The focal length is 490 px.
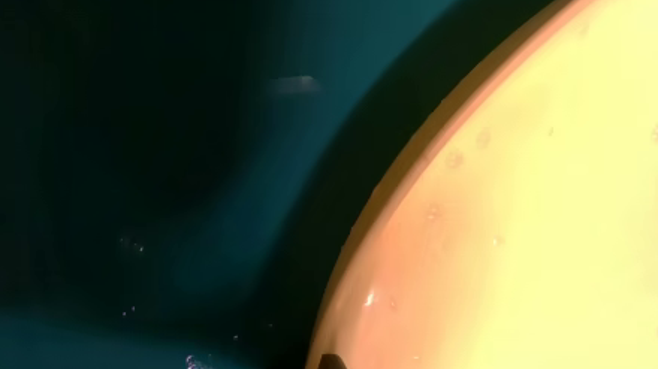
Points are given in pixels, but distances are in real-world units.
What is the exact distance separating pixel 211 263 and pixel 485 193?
5.1 cm

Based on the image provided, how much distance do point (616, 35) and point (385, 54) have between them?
0.041 metres

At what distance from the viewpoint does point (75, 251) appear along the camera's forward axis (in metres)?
0.078

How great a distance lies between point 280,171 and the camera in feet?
0.266

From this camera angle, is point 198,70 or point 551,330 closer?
point 198,70

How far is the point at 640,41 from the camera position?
8.7cm

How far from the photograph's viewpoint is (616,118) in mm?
91

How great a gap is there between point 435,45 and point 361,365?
0.060m

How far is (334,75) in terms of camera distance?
0.251ft

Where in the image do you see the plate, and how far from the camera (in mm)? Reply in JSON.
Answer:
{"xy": [570, 236], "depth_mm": 98}

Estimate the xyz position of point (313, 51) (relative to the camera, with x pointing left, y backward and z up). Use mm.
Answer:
(3, -75, 20)

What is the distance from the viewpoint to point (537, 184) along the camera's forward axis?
9.2 cm

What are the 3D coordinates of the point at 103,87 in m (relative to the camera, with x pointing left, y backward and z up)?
(0.033, -0.070, 0.014)

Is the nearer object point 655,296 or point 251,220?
point 251,220

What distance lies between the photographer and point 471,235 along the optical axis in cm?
9.1

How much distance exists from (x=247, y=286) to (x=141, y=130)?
33 mm

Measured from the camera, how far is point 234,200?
0.081 metres
